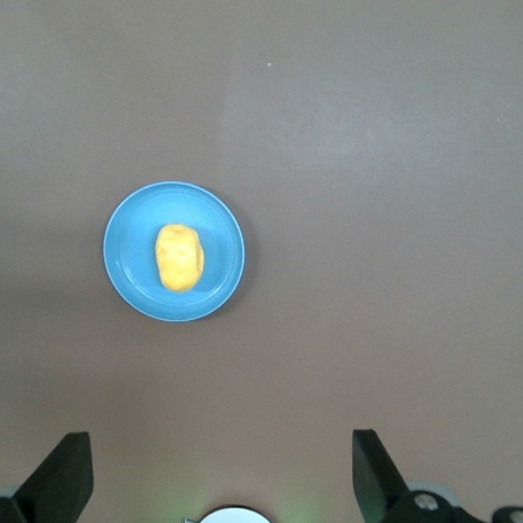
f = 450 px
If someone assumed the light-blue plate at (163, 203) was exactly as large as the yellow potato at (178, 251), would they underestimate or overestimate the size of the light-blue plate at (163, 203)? underestimate
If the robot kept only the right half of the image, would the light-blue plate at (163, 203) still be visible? no
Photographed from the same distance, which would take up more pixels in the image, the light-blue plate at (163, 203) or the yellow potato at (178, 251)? the light-blue plate
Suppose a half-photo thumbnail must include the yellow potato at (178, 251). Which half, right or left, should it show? left
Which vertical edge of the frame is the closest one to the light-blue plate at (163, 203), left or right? left
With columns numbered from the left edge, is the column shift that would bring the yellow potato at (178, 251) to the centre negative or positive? positive
